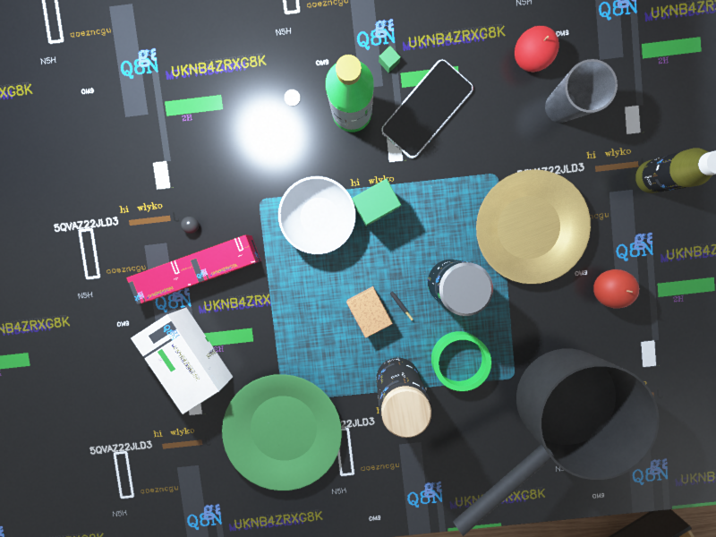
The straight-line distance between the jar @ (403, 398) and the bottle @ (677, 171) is 49 cm.
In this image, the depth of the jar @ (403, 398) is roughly 53 cm.
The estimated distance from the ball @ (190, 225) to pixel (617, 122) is 69 cm.
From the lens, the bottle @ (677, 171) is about 57 cm away.
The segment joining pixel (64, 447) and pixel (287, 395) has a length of 39 cm.
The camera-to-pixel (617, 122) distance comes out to 65 cm.
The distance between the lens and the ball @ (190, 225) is 64 cm.
